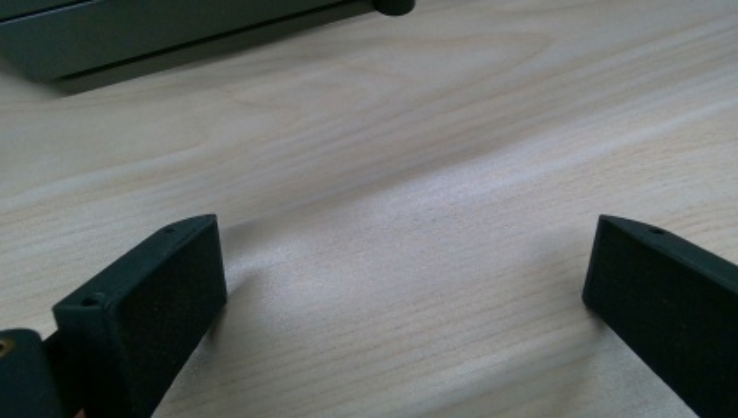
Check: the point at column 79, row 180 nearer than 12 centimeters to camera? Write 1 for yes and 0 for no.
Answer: 0
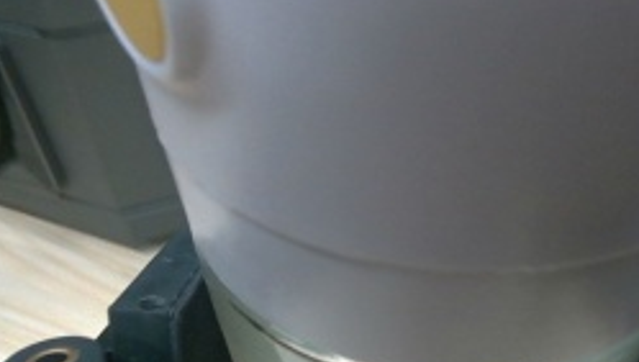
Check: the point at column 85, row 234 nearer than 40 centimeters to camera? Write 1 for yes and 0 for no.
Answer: 1
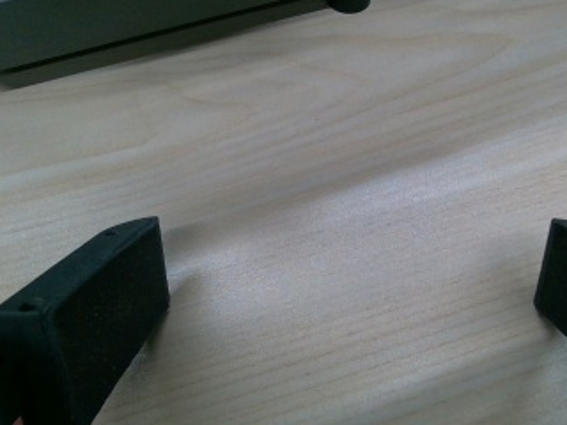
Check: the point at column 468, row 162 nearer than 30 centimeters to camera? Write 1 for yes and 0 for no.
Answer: 1
